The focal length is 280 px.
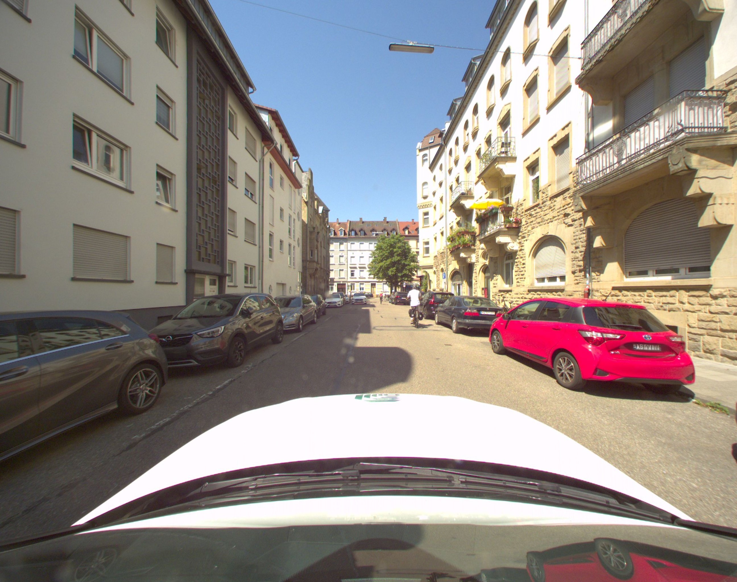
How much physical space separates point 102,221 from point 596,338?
11888mm

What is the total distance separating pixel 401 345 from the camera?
7.82 m

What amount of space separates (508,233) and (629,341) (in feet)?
34.8

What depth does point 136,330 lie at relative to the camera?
3839 mm

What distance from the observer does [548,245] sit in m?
11.8

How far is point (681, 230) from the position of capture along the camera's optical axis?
22.2 feet

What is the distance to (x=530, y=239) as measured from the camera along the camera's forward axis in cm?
1273

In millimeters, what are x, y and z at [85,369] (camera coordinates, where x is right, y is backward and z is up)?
(-3081, -2944, -844)

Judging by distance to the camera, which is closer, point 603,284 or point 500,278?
point 603,284

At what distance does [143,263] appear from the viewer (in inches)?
361

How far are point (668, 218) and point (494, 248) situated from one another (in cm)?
875

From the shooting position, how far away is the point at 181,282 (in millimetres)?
11036

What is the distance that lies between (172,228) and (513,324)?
39.6 ft

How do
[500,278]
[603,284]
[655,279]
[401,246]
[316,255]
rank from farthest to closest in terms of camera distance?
1. [401,246]
2. [316,255]
3. [500,278]
4. [603,284]
5. [655,279]

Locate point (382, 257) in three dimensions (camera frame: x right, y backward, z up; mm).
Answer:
(1374, -44341, 4981)

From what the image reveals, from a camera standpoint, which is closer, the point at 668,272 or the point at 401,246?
the point at 668,272

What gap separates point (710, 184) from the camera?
5.66 m

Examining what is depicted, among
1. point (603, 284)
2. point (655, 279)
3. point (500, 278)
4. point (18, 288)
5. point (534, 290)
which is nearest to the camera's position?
point (18, 288)

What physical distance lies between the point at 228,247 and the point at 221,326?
10.8 metres

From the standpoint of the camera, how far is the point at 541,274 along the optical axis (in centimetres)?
1224

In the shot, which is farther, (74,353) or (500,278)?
(500,278)

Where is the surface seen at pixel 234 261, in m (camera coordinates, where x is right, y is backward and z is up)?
(-7.83, -15.48, 1.58)

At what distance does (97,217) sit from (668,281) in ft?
49.2
